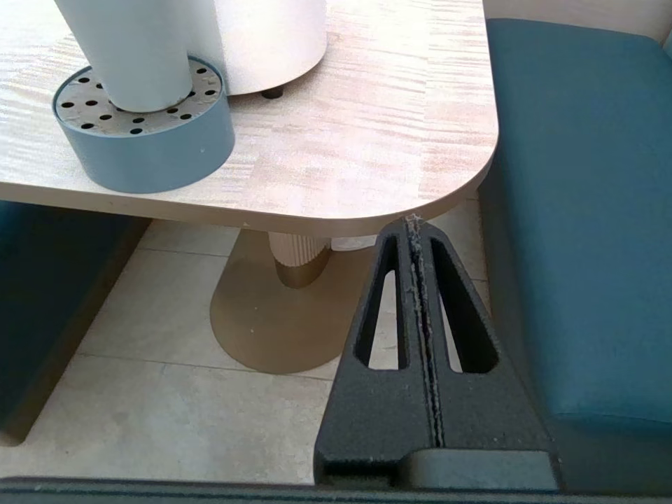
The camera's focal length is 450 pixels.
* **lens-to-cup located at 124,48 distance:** 30 cm
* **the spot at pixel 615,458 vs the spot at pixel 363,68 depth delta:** 13 cm
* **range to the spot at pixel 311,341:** 108 cm
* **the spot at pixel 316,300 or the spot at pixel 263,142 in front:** the spot at pixel 263,142
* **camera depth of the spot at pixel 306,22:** 40 cm
